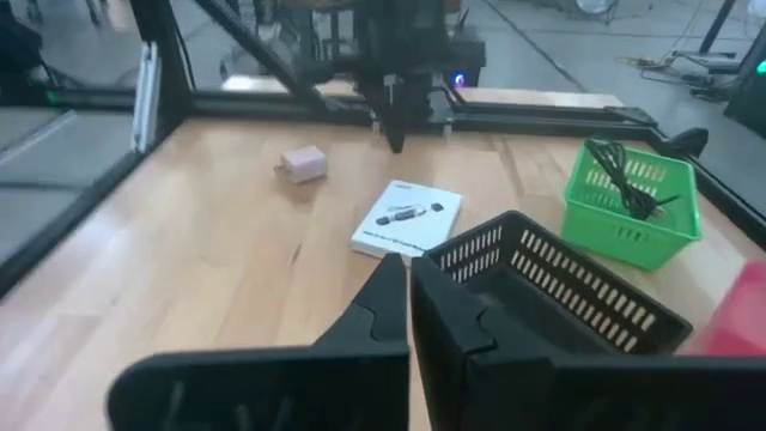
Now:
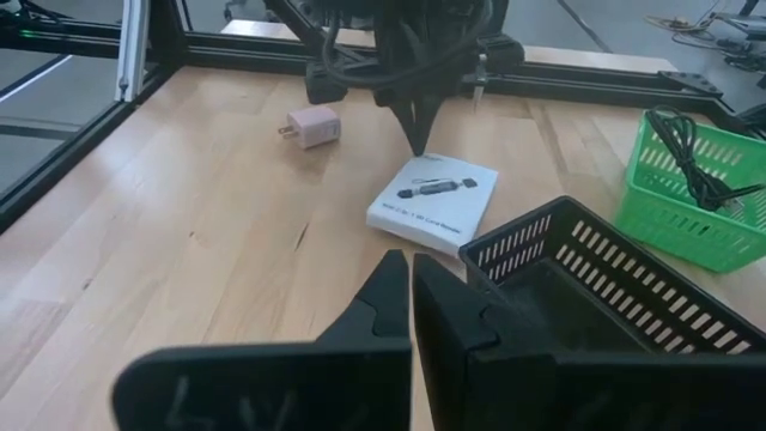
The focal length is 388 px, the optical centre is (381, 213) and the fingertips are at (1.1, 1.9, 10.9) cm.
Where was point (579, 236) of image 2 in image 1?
[527, 243]
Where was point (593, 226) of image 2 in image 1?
[536, 234]
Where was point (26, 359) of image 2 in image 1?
[67, 363]
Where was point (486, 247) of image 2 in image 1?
[446, 252]
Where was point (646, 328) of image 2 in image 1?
[592, 321]
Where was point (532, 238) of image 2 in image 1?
[487, 246]
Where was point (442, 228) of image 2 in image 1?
[414, 249]
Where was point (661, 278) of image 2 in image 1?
[598, 277]
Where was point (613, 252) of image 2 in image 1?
[554, 254]
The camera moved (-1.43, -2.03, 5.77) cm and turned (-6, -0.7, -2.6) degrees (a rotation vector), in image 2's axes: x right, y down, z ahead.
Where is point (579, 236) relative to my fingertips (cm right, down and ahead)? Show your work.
In image 1: (527, 243)
Lens distortion: small
With the camera's turn undone = (527, 243) rotated by (6, 0.7, 2.6) degrees = (531, 209)
Shift in x = 531 - 579 = -48 px
Pixels from centre = 531 - 381 = 150 px
Depth = (focal length * move right - pixels from centre * move ahead) / shift = (388 * (-1.43) - 150 * 5.77) / (-48) = (-554.84 - 865.5) / (-48) = -1420.34 / (-48) = 29.6 cm
Right of the camera = (x - centre x) * depth / focal length = (579 - 381) * 29.6 / 388 = 15.1 cm
Down from the camera = (y - centre y) * depth / focal length = (236 - 213) * 29.6 / 388 = 1.8 cm
From the fingertips = (right, down, depth) - fingertips = (15.1, 1.8, 29.6) - (1.1, 1.9, 10.9) = (14.0, -0.1, 18.7) cm
Would closing now pinch that exact spot? no
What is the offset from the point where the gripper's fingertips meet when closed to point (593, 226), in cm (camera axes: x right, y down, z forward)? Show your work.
In image 1: (536, 234)
Lens distortion: small
With the camera's turn undone = (536, 234) rotated by (6, 0.7, 2.6) degrees = (541, 200)
Shift in x = 541 - 593 = -52 px
Pixels from centre = 541 - 381 = 160 px
Depth = (focal length * move right - pixels from centre * move ahead) / shift = (388 * (-1.43) - 160 * 5.77) / (-52) = (-554.84 - 923.2) / (-52) = -1478.04 / (-52) = 28.4 cm
Right of the camera = (x - centre x) * depth / focal length = (593 - 381) * 28.4 / 388 = 15.5 cm
Down from the camera = (y - centre y) * depth / focal length = (226 - 213) * 28.4 / 388 = 1.0 cm
From the fingertips = (right, down, depth) - fingertips = (15.5, 1.0, 28.4) - (1.1, 1.9, 10.9) = (14.4, -0.9, 17.5) cm
Would closing now pinch that exact spot? no
